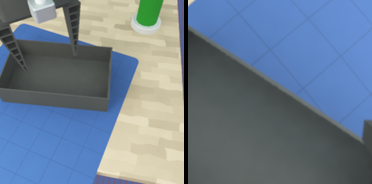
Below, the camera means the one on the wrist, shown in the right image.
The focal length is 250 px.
Prompt: If I'm looking through this camera, how far away is the spot at (203, 183), in centimetres?
Response: 25.1

Prompt: If I'm looking through this camera, how far away is the bin at (253, 161), in centimetres?
Response: 25.1

Prompt: If I'm looking through this camera, how far away is the spot at (341, 100), in centimetres?
Response: 25.5

Prompt: If I'm looking through this camera, how far away is the spot at (352, 117), in centimetres?
Response: 25.5

Prompt: If I'm looking through this camera, how far away is the spot at (317, 60), in centimetres?
Response: 25.4

